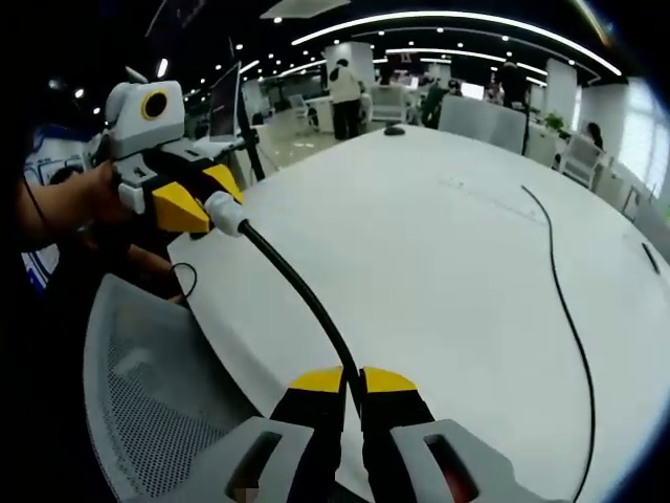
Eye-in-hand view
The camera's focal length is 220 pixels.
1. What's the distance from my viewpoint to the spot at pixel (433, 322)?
I'd estimate 0.246m.
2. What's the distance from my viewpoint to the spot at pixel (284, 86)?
I'd estimate 4.149m.
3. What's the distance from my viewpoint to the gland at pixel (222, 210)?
I'd estimate 0.112m.
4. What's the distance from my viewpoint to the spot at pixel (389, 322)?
I'd estimate 0.255m.
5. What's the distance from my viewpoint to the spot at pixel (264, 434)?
I'd estimate 0.047m.
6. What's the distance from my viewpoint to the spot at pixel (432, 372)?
I'd estimate 0.203m.
